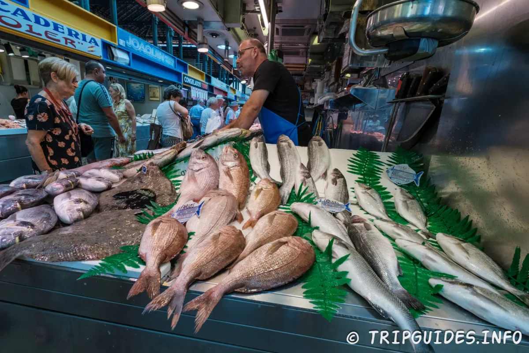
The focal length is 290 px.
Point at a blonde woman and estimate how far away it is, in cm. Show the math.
Location: (54, 119)
Opposite edges: (53, 170), (55, 57)
Apparent span = sqrt((55 - 53)^2 + (170 - 57)^2) = 113 px
True span: about 78.0 cm
Depth = focal length * true span / apparent span = 290 * 78.0 / 113 = 200.2 cm
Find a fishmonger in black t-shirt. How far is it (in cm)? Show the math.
Location: (270, 97)
Opposite edges: (244, 40), (296, 144)
Apparent span = sqrt((296 - 244)^2 + (144 - 40)^2) = 116 px
True span: about 84.4 cm
Depth = focal length * true span / apparent span = 290 * 84.4 / 116 = 211.0 cm
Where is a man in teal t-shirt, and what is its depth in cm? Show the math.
Location: (97, 112)
Opposite edges: (89, 61), (106, 159)
Apparent span = sqrt((106 - 89)^2 + (159 - 61)^2) = 99 px
True span: about 94.0 cm
Depth = focal length * true span / apparent span = 290 * 94.0 / 99 = 275.4 cm
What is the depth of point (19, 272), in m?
1.016
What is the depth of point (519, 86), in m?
1.106
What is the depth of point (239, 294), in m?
0.921
